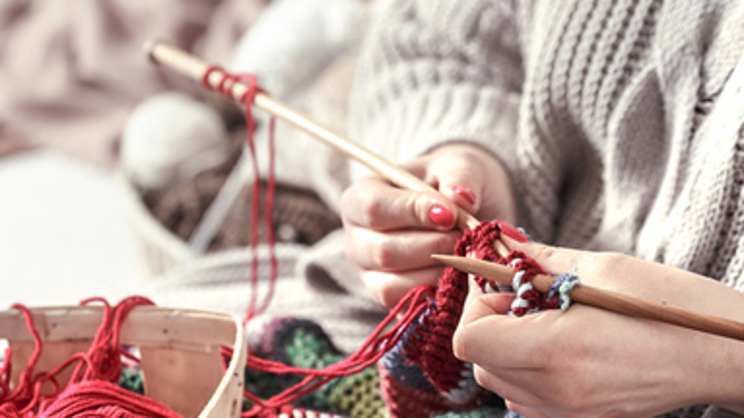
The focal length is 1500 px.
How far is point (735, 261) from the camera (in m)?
0.701
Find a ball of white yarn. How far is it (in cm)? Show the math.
Location: (171, 140)
Edges: (121, 154), (224, 125)
Apparent span = √((224 − 121)² + (154 − 125)²) = 107 px
Actual span ≈ 8.0 cm
Depth = focal length × actual span ÷ apparent span = 1500 × 8.0 ÷ 107 = 112.1 cm
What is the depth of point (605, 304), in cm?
58.3
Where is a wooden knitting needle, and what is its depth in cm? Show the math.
Location: (286, 115)
Edges: (146, 45), (476, 220)
Apparent span = √((476 − 146)² + (220 − 45)²) = 374 px
Actual span ≈ 20.1 cm
Depth = focal length × actual span ÷ apparent span = 1500 × 20.1 ÷ 374 = 80.6 cm
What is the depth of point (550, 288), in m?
0.592
